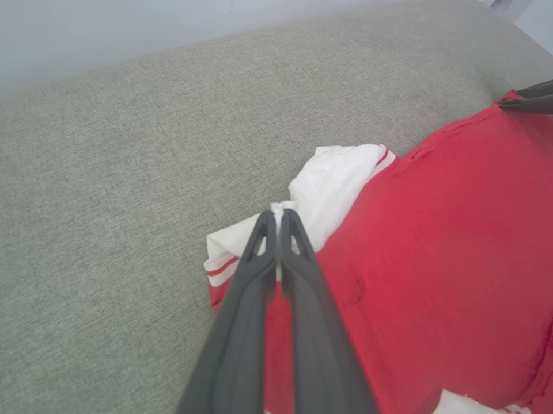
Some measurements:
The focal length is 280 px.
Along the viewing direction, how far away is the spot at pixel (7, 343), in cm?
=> The spot at pixel (7, 343) sits about 16.3 cm away.
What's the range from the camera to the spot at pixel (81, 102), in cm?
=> The spot at pixel (81, 102) sits about 25.1 cm away.
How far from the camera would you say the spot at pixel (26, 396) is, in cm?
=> I'd say 15.4 cm.
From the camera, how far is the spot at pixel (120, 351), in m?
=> It's about 0.169 m away.
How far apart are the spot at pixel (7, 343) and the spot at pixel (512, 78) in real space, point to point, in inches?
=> Around 23.1 in.
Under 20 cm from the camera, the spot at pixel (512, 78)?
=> no
